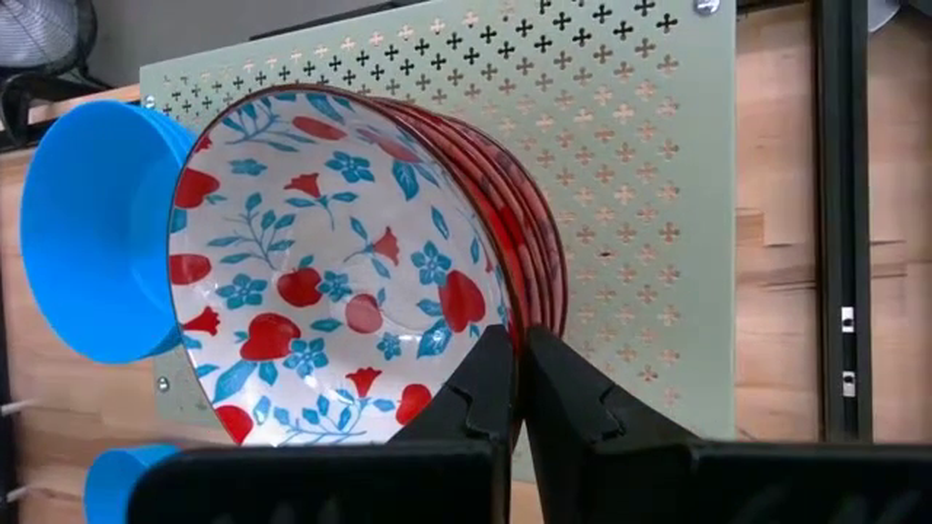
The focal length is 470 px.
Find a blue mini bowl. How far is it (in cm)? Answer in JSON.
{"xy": [108, 160], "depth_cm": 23.5}
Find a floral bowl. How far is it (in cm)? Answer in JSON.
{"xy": [341, 296], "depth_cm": 16.3}
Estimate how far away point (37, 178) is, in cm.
22.5
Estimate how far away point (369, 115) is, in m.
0.121
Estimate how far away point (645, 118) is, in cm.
18.5
